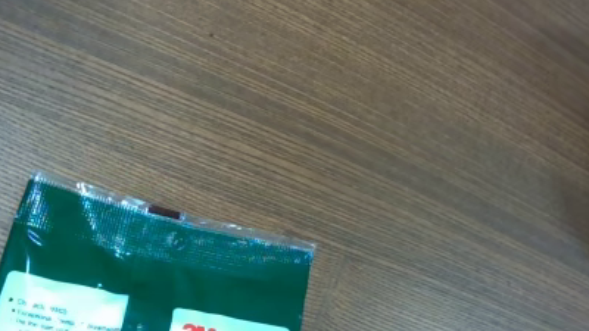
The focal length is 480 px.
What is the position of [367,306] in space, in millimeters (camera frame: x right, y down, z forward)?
(39, 76, 256)

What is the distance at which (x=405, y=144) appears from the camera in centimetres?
28.1

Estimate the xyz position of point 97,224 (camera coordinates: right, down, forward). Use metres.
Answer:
(-0.089, 0.027, 0.210)

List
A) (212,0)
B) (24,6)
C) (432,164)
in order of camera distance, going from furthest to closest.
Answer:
1. (432,164)
2. (212,0)
3. (24,6)

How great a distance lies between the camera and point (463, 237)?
285 millimetres

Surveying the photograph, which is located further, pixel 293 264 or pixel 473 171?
pixel 473 171

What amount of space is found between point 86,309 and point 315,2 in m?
0.199

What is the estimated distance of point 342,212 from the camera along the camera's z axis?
25.9cm

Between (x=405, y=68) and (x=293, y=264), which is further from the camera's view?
(x=405, y=68)

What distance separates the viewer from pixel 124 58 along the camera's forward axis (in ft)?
0.757

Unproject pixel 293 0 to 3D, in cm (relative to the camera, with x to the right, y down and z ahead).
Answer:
(-0.1, -9.0, 27.0)

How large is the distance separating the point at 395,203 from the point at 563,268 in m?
0.129

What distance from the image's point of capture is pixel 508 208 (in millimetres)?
301

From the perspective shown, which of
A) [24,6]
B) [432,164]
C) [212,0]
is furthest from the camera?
[432,164]

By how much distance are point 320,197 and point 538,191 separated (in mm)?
152

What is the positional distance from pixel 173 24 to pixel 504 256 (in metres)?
0.233

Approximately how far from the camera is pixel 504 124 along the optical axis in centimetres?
31.0

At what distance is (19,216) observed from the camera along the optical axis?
20.1 cm

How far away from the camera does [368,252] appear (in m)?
0.261

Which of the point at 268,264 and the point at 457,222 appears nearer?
the point at 268,264

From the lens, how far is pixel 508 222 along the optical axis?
0.299m

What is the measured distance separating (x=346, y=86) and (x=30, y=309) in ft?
0.633
